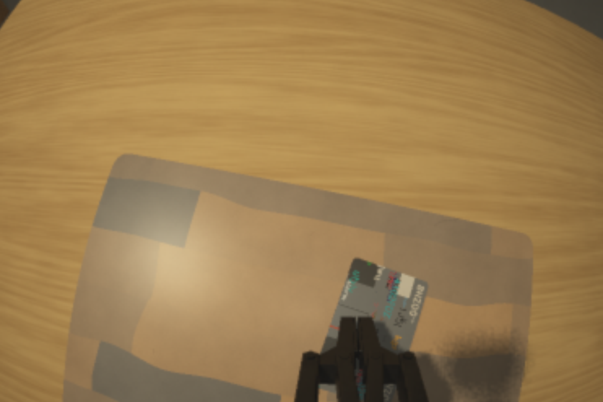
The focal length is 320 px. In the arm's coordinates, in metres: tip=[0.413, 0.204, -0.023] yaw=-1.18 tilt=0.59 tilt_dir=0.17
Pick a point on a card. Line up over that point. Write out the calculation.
Card: at (386, 305)
Going straight down, the gripper lands at: (349, 324)
Offset right in the picture ≈ 0.023 m
Offset up in the picture ≈ 0.012 m
Picture right, in the arm's axes = (cos(yaw), sin(yaw)) = (cos(-1.18), sin(-1.18)) = (0.381, -0.925)
Picture up, in the arm's axes = (-sin(yaw), cos(yaw)) = (0.925, 0.381)
Move = offset right * picture right + offset up * picture up = 0.023 * (0.381, -0.925) + 0.012 * (0.925, 0.381) = (0.020, -0.017) m
Target = tip + move = (0.413, 0.204) + (0.020, -0.017) = (0.433, 0.187) m
Length of the move = sqrt(0.020^2 + (-0.017)^2) = 0.026 m
Lined up to begin with (within 0.02 m)? 0.026 >= 0.02, so no
